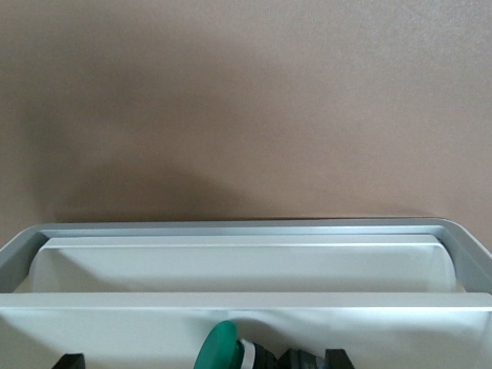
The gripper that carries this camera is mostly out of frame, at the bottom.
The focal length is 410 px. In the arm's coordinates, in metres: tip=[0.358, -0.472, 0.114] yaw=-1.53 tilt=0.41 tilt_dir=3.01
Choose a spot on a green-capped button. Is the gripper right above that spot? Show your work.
Green-capped button: at (222, 351)
Where the gripper would land: (208, 360)
Gap right in the picture ≈ 0.005 m
Gap up in the picture ≈ -0.006 m (measured parallel to the ground, though from here the point appears above the landing spot)
Picture right, in the arm's axes = (cos(yaw), sin(yaw)) = (cos(-1.53), sin(-1.53)) = (0.041, -0.999)
Picture up, in the arm's axes = (-sin(yaw), cos(yaw)) = (0.999, 0.041)
Move = gap right * picture right + gap up * picture up = 0.005 * (0.041, -0.999) + (-0.006) * (0.999, 0.041) = (-0.006, -0.005) m
Goal = tip + move = (0.358, -0.472) + (-0.006, -0.005) = (0.352, -0.477) m
Distance to move = sqrt((-0.006)^2 + (-0.005)^2) = 0.008 m
Lined up (within 0.02 m)? 0.008 < 0.02, so yes
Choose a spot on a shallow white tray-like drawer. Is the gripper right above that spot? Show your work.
Shallow white tray-like drawer: at (408, 262)
Where the gripper would land: (208, 360)
Gap right in the picture ≈ 0.110 m
Gap up in the picture ≈ -0.015 m (measured parallel to the ground, though from here the point appears above the landing spot)
Picture right, in the arm's axes = (cos(yaw), sin(yaw)) = (cos(-1.53), sin(-1.53)) = (0.041, -0.999)
Picture up, in the arm's axes = (-sin(yaw), cos(yaw)) = (0.999, 0.041)
Move = gap right * picture right + gap up * picture up = 0.110 * (0.041, -0.999) + (-0.015) * (0.999, 0.041) = (-0.010, -0.111) m
Goal = tip + move = (0.358, -0.472) + (-0.010, -0.111) = (0.348, -0.583) m
Distance to move = sqrt((-0.010)^2 + (-0.111)^2) = 0.111 m
Lined up (within 0.02 m)? 0.111 >= 0.02, so no
